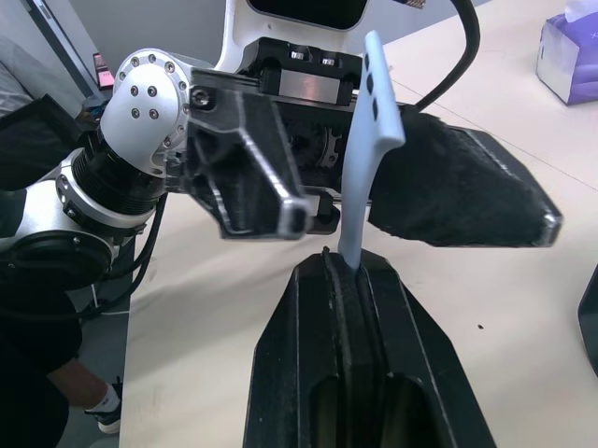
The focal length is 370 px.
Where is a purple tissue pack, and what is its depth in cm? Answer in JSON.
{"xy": [567, 55], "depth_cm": 35.2}
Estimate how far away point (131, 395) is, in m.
0.257
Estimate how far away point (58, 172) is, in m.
0.231
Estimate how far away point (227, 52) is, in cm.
13.4
